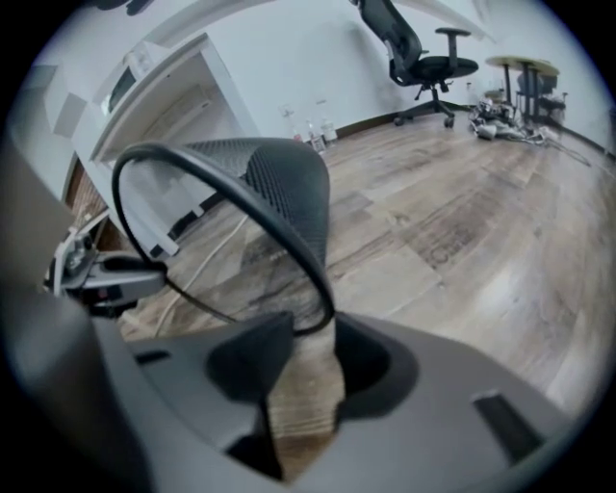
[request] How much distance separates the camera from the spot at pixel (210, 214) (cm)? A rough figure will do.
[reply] 91
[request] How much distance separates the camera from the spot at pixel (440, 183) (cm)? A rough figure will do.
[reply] 26
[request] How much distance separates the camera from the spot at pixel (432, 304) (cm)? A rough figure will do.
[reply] 13
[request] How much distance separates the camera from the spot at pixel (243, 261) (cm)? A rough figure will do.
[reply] 33
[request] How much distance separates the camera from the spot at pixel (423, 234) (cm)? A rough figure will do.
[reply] 19
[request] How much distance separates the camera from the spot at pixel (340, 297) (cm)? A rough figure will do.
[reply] 18
